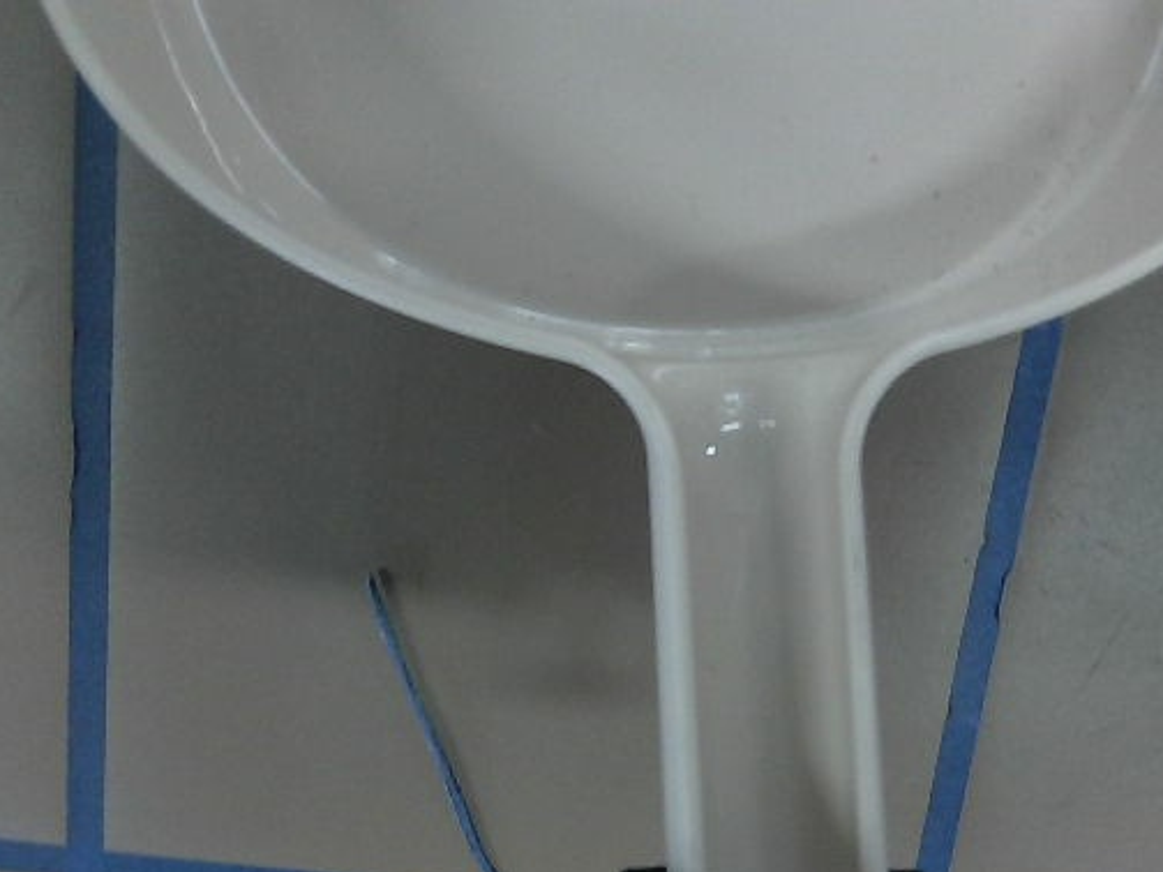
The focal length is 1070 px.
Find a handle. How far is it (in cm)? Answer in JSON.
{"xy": [778, 863], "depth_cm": 14.6}
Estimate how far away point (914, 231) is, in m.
0.204
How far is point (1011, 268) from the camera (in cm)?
19.8
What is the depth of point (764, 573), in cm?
15.2
